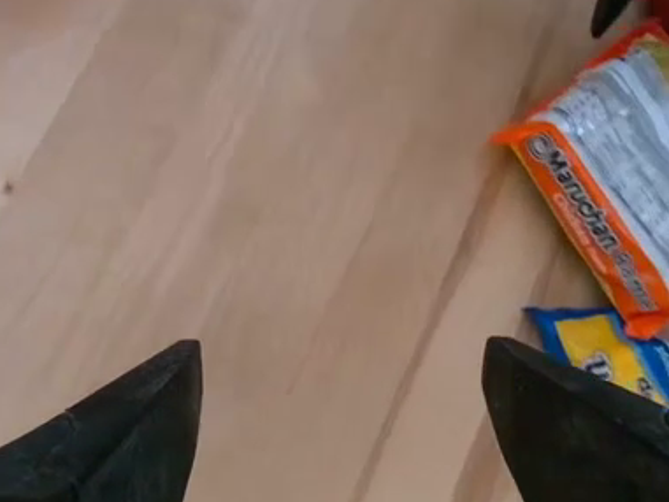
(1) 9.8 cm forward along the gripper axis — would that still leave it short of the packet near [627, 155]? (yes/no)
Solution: yes
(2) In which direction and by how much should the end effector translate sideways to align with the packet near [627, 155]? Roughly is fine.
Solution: right: 15 cm
